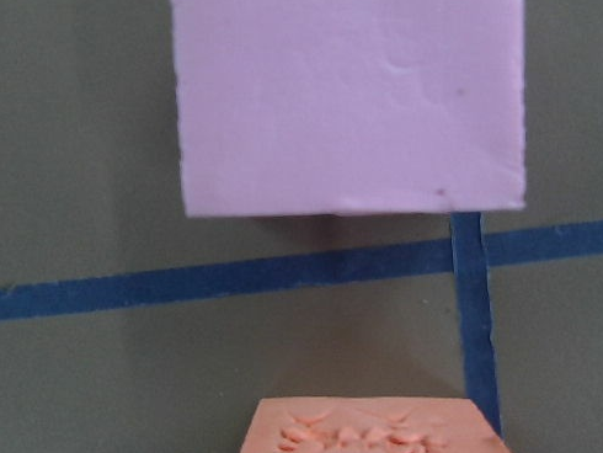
**What is the distance between the camera and the spot at <243, 193>? Roughly is fine.**
around 11 centimetres

**Does the camera see the spot at <160, 172> at a greater distance than the spot at <179, 65>?**
yep

**Tell me the distance from the camera to the spot at <271, 11>. Roughly is fine.**
around 10 centimetres

